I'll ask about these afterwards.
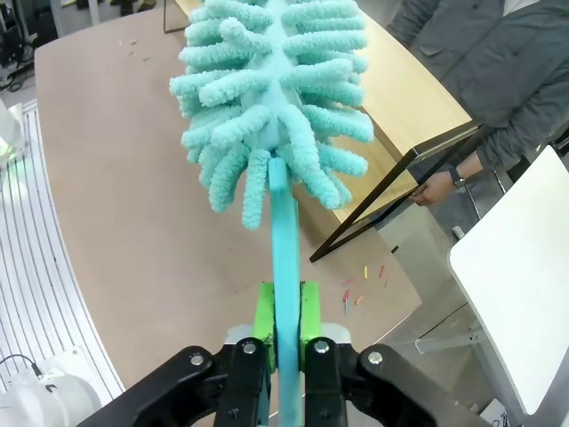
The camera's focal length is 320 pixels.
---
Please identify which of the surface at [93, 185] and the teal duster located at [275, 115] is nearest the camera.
teal duster located at [275, 115]
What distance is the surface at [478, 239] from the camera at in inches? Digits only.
30.3
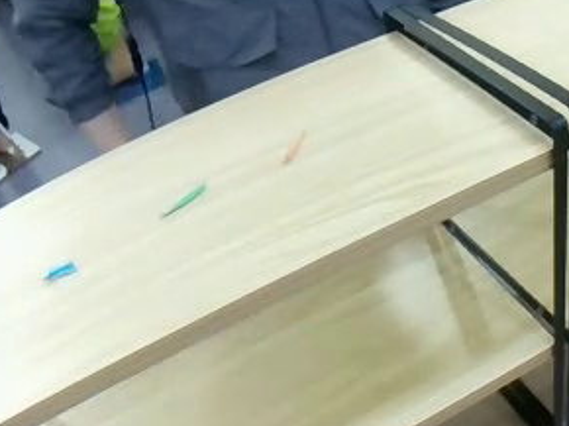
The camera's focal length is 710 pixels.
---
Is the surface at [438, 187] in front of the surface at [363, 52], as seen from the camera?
Yes.
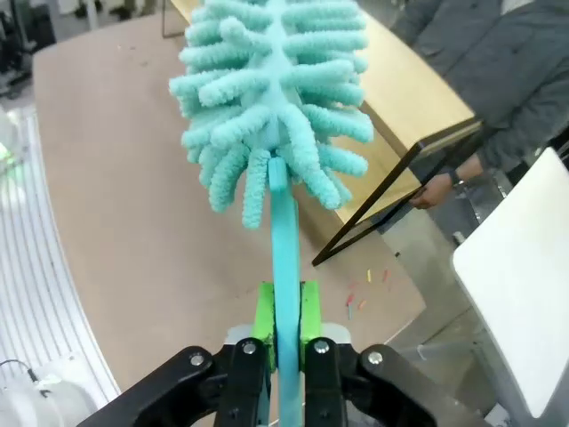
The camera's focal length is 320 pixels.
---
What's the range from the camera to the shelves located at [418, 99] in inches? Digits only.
15.0
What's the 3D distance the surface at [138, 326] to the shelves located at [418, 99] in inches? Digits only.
21.9
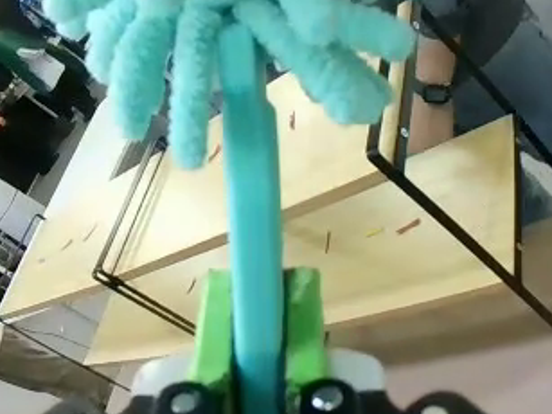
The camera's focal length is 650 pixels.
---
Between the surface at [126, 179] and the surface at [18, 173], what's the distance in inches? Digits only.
193.8
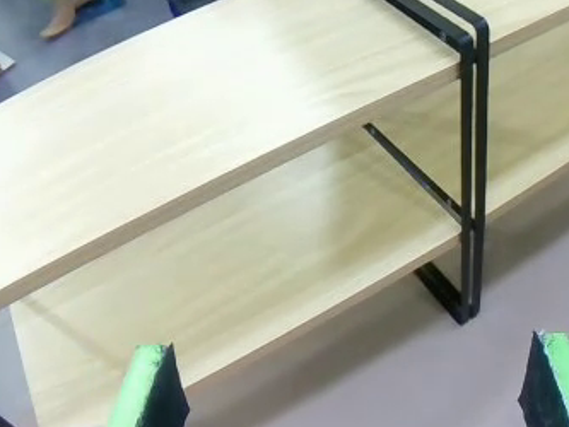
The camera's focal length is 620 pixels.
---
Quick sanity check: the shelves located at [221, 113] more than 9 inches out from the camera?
Yes.
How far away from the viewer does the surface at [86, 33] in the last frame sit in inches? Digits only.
100.1
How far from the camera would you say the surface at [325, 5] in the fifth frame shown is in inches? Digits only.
18.0
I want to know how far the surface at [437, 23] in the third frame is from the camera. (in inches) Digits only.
24.0
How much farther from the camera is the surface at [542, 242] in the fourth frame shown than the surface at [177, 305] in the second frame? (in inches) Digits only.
14.2
